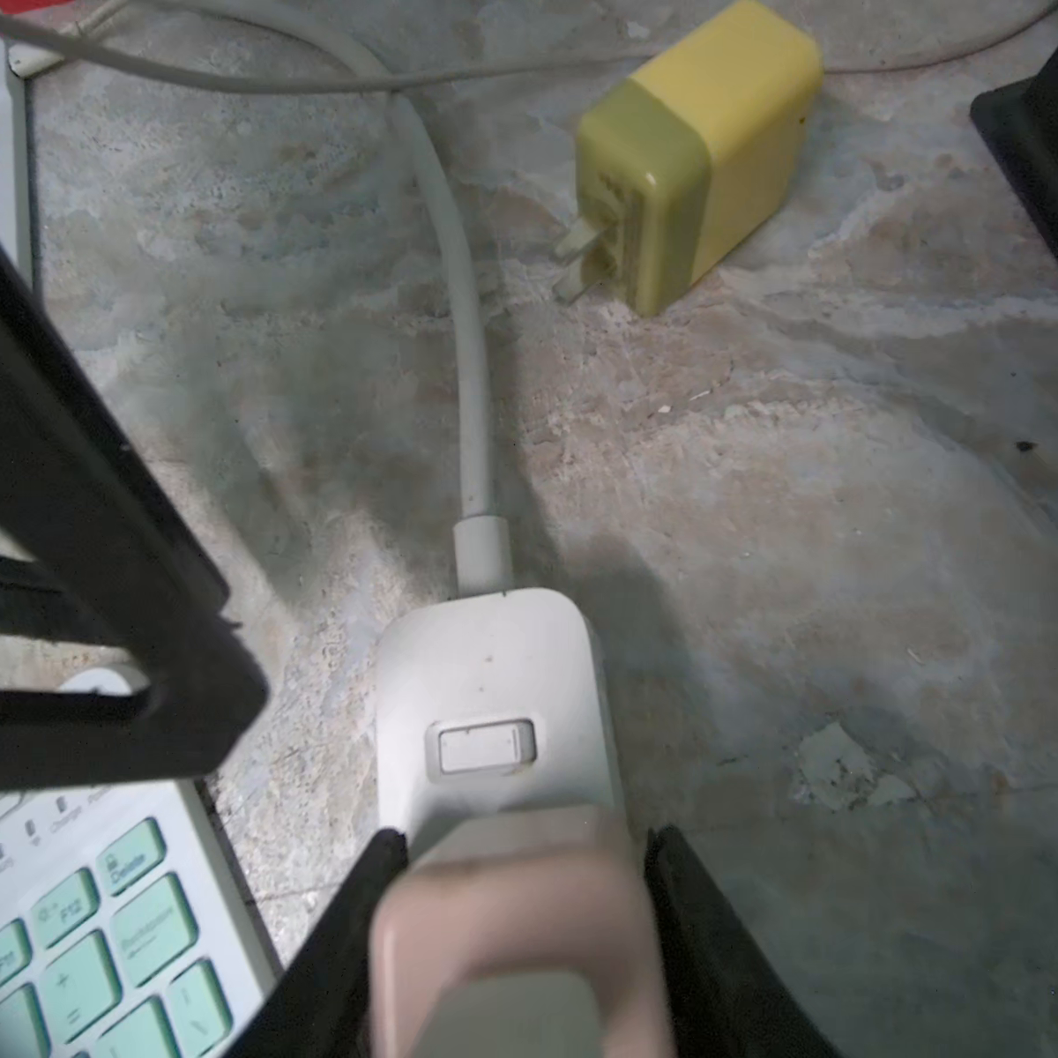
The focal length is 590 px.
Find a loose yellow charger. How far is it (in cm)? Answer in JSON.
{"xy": [697, 151], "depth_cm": 11.5}
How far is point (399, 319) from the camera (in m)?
0.154
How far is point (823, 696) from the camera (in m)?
0.117
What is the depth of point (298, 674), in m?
0.133
